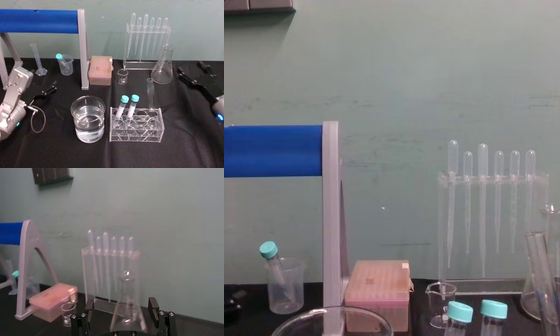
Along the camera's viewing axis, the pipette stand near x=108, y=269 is 39.4 centimetres out.
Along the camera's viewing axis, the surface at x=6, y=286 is 60.0 centimetres out.
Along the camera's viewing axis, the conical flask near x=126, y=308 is 31.8 centimetres out.
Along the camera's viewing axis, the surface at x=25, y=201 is 90.0 centimetres out.
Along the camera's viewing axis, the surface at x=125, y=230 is 66.0 centimetres out.
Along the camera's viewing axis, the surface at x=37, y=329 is 35.2 centimetres out.
